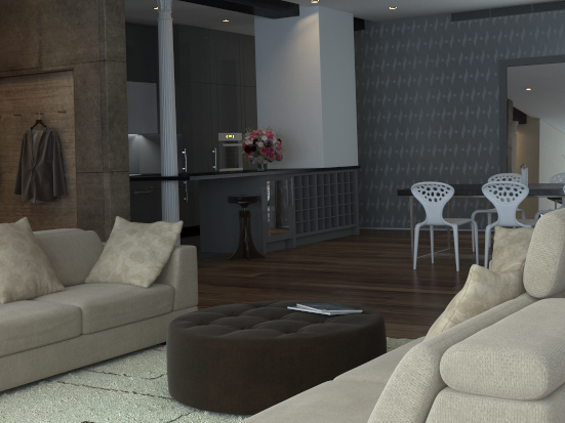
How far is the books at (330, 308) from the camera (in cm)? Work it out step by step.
Opposite edges: (289, 308), (360, 308)
Actual span ≈ 35.2 cm
Apparent span = 360 − 289 = 71 px
Focal length ≈ 910 px
Distance = focal length × actual span / apparent span = 910 × 35.2 / 71 = 451.2 cm
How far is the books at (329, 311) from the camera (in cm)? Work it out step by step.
Opposite edges: (287, 307), (361, 313)
Actual span ≈ 37.0 cm
Apparent span = √((361 − 287)² + (313 − 307)²) = 74 px
Distance = focal length × actual span / apparent span = 910 × 37.0 / 74 = 455.0 cm
